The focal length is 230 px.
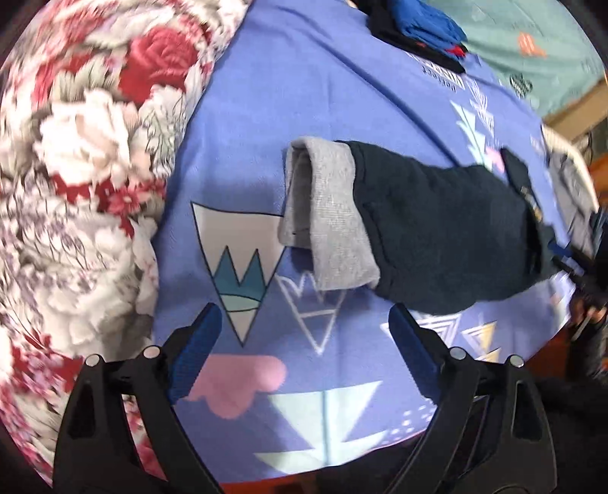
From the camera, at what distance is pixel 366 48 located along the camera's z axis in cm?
26.3

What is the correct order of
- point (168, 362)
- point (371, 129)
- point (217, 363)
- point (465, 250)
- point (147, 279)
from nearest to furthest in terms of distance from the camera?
point (168, 362) → point (147, 279) → point (217, 363) → point (465, 250) → point (371, 129)

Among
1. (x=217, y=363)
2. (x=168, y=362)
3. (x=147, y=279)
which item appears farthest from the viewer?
(x=217, y=363)

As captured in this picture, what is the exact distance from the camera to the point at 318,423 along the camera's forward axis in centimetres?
13.4

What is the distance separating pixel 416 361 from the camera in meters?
0.077

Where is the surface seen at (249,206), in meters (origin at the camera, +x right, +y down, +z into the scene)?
(-0.044, -0.028, 0.183)

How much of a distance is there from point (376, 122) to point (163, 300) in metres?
0.281

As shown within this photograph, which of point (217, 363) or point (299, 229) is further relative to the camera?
point (299, 229)

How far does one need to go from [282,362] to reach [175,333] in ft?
0.297

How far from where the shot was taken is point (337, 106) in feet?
0.767

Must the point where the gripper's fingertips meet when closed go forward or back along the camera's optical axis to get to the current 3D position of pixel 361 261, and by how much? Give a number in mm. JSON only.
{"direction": "forward", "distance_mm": 23}

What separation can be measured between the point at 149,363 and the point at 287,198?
144 mm

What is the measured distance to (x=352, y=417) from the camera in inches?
5.53

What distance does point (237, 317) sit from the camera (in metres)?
0.157

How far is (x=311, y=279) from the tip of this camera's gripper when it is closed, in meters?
0.048

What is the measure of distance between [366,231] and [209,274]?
0.118 m

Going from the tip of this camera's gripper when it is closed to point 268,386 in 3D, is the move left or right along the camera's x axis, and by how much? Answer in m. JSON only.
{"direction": "left", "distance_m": 0.024}

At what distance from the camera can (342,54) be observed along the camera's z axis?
252mm

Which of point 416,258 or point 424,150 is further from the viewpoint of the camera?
point 424,150

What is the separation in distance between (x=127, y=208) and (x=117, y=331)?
6.7cm

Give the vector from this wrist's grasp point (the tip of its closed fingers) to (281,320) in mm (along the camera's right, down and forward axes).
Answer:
(-16, 22, 32)

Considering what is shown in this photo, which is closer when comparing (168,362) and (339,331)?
(168,362)

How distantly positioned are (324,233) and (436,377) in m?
0.107

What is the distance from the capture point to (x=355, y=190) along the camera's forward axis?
167mm

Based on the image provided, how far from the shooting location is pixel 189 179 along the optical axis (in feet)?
0.550

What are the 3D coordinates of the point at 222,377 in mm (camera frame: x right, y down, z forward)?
(-55, 92, 133)

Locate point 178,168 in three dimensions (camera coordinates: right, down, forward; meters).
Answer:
(-0.103, -0.060, 0.167)
